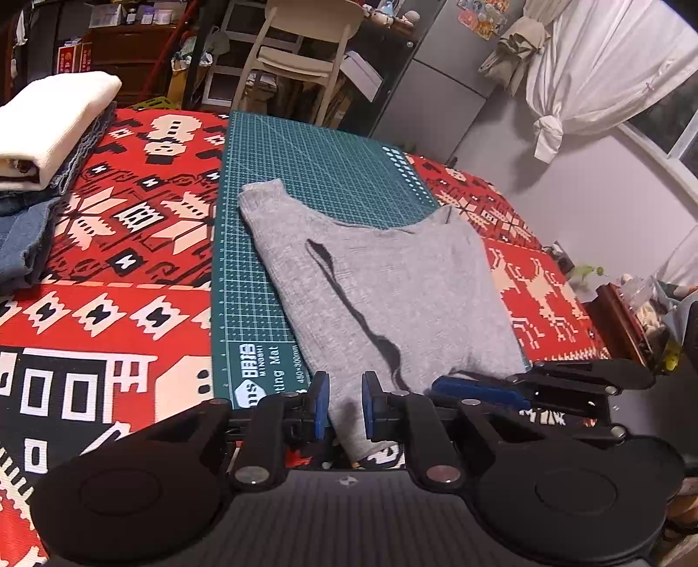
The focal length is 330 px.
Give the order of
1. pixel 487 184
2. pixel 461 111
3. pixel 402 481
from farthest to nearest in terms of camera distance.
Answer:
pixel 461 111 → pixel 487 184 → pixel 402 481

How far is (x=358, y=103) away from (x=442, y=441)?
1.80 metres

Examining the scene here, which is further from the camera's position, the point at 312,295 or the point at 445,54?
the point at 445,54

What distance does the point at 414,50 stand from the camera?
114.7cm

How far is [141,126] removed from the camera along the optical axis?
306mm

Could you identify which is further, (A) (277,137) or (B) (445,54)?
(B) (445,54)

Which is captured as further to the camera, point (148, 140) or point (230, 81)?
point (230, 81)

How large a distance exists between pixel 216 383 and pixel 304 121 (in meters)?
1.56

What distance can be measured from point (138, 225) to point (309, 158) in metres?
0.24

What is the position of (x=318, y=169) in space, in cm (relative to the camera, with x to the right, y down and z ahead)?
(-3.7, -16.5, 37.3)

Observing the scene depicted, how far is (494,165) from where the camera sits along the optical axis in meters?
1.47

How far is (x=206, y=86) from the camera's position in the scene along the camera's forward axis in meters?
1.38

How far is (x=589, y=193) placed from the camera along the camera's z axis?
1.01m

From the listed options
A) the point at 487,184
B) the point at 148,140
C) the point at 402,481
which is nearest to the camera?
the point at 402,481

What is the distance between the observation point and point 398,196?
40.6 centimetres

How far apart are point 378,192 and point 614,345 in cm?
73.5

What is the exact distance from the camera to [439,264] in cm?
31.2

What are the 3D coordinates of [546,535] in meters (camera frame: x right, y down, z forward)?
(0.033, 0.039, 0.037)

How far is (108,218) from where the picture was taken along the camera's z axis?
0.693 feet

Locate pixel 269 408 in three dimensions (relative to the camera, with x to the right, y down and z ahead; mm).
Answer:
(-24, 32, 94)

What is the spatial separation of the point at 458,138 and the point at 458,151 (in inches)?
4.48

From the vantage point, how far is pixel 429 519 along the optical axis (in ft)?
0.16

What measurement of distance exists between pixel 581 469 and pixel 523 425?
29mm
